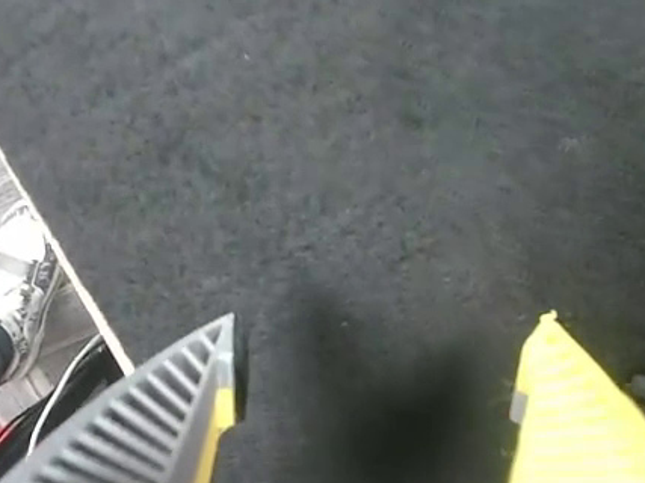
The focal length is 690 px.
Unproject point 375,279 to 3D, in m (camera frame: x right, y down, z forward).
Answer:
(0.012, 0.008, 0.152)

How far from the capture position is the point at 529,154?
5.59 inches

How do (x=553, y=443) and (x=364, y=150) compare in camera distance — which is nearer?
(x=553, y=443)

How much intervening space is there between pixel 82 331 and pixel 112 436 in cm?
103.3

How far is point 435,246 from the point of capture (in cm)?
14.9

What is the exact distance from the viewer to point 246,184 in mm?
148

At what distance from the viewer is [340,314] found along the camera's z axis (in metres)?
0.15

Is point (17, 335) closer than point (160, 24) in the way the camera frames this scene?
No

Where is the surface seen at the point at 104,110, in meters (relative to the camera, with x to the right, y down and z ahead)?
(-0.047, -0.028, 0.146)

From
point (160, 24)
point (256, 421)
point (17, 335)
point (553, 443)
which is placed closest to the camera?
point (553, 443)

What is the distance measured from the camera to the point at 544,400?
0.360 ft

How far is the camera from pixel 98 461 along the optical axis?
8.9 cm

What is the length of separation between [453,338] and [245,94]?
0.07 metres

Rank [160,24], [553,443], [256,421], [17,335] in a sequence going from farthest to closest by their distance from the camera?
[17,335]
[256,421]
[160,24]
[553,443]

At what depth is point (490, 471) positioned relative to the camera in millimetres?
162

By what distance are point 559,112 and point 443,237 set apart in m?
0.03

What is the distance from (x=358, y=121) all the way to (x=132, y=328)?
71 millimetres

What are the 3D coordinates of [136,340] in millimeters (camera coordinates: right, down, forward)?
(-44, 23, 160)

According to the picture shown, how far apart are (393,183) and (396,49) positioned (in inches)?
1.08

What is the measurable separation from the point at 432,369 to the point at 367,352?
1.5cm

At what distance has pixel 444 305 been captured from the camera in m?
0.15

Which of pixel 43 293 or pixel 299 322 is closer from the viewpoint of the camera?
pixel 299 322

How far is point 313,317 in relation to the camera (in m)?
0.15
